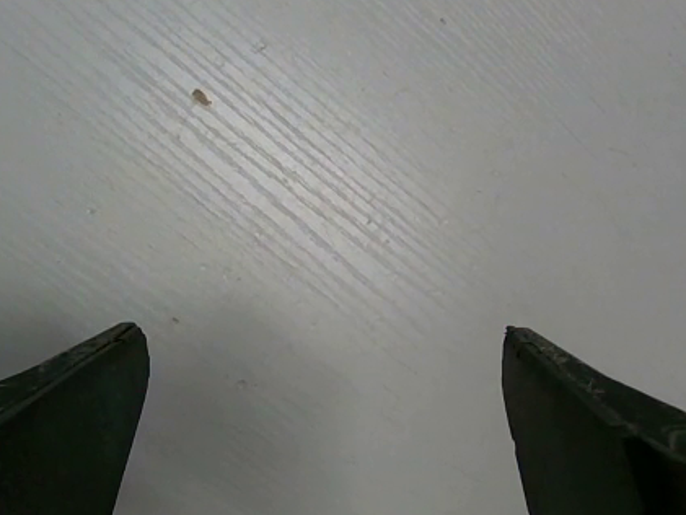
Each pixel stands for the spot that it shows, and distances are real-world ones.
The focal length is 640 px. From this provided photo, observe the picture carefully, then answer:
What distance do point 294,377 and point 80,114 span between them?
0.389 ft

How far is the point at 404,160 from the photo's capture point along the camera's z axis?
0.251 metres

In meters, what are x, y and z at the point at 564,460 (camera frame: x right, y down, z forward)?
(0.037, 0.034, 0.105)

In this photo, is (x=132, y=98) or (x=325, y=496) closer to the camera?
(x=132, y=98)

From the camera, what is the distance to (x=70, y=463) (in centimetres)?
10.9

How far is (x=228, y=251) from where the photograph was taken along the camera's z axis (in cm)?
23.0

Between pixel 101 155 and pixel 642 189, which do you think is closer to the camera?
pixel 101 155

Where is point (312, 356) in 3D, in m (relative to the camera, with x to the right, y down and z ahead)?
(-0.012, 0.037, 0.242)

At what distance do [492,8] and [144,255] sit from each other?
0.552 feet

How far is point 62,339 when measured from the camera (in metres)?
0.214

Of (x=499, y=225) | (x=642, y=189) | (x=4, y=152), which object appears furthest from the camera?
(x=642, y=189)

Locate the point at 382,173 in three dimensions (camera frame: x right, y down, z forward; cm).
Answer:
(1.5, -3.2, 24.8)

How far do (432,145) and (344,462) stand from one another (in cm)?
12.9

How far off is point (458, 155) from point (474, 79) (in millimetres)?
32

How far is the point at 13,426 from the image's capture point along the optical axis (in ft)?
0.298

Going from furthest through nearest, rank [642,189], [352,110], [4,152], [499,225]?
1. [642,189]
2. [499,225]
3. [352,110]
4. [4,152]

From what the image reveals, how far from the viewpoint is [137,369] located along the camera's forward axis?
144mm

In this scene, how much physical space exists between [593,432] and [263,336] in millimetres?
158

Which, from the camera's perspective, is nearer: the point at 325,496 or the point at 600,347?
the point at 325,496

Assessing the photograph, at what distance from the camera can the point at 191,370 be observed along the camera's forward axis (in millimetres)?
228

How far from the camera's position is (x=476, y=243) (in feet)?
0.860

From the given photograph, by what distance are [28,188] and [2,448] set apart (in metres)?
0.142

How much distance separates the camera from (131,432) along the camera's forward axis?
140 millimetres
